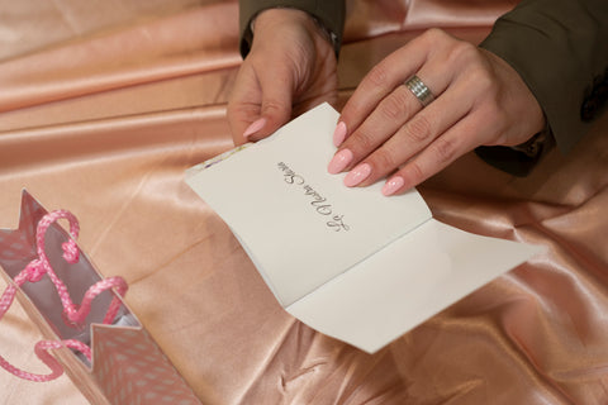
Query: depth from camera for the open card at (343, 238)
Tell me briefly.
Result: 22.6in, roughly.
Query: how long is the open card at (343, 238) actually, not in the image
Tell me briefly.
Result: Around 7.5in, longest side.
